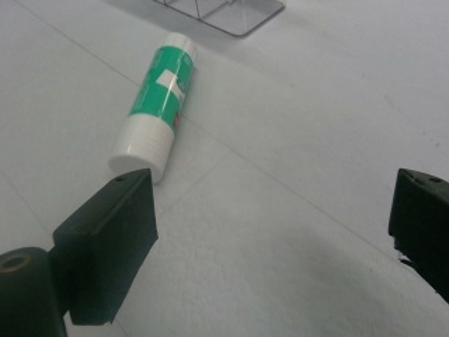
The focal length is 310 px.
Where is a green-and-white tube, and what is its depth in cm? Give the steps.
Location: (145, 141)
Opposite edges: (135, 100), (177, 114)
Apparent size = sqrt((177 - 135)^2 + (114 - 100)^2) = 44 px
Real size: about 2.2 cm
Depth = focal length * real size / apparent size = 310 * 2.2 / 44 = 15.5 cm
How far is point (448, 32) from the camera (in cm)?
21.3
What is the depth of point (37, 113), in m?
0.195
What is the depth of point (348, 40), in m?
0.215
